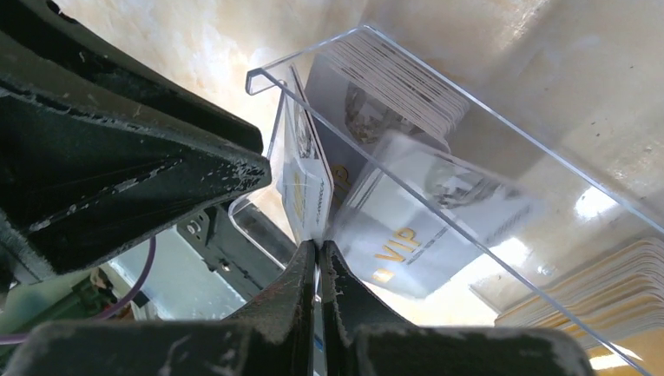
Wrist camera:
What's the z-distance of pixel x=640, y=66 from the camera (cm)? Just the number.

10.9

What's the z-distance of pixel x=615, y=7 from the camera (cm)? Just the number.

10.6

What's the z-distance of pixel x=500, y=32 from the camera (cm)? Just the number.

12.7

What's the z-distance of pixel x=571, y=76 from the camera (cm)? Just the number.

12.1

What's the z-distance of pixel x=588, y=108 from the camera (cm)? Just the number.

12.3

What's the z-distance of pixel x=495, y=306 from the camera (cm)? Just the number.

19.4

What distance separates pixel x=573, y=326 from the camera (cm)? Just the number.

13.3

